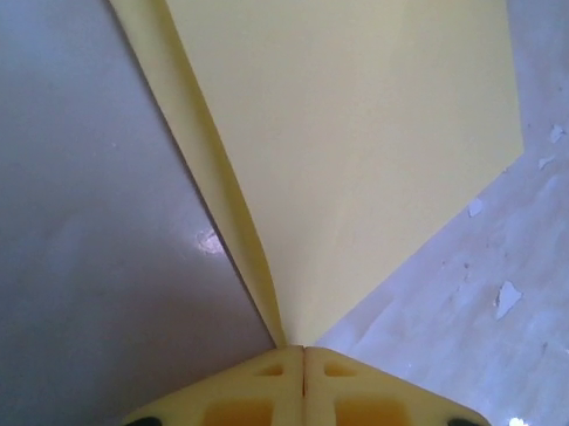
To center the pale yellow paper at pixel x=345, y=40 on the tool axis, the gripper moves 0.3 in to the right and 2.4 in up.
To bring the fingertips to the small white fleck at pixel x=475, y=207, the gripper must move 1.9 in to the right, 0.5 in up and 1.9 in forward.
The gripper's remaining advance to be level with the pale yellow paper at pixel x=345, y=40 is 1.1 in.
